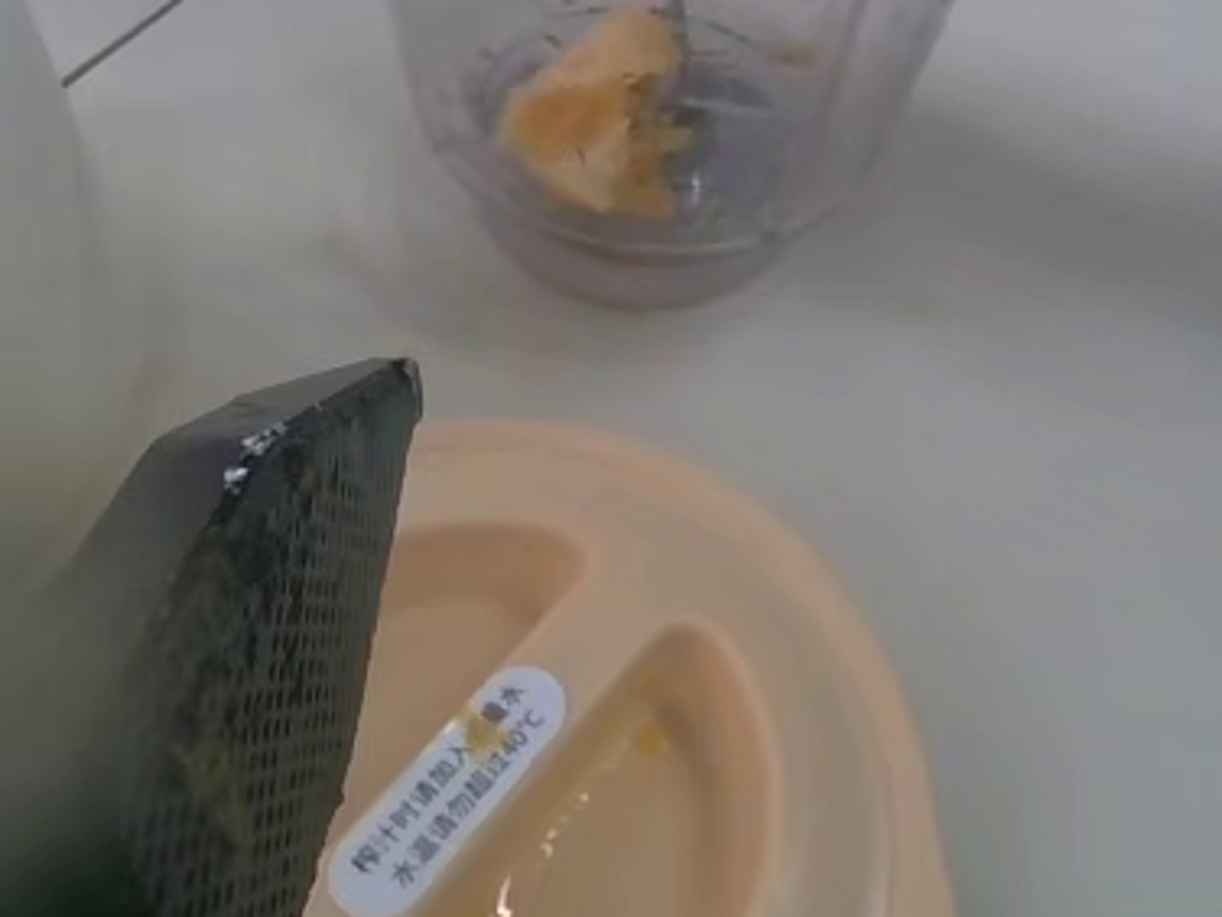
required jaw opening for the white sticker at x=401, y=847: 0.011 m
the white sticker at x=401, y=847 tip-to-tip length: 0.038 m
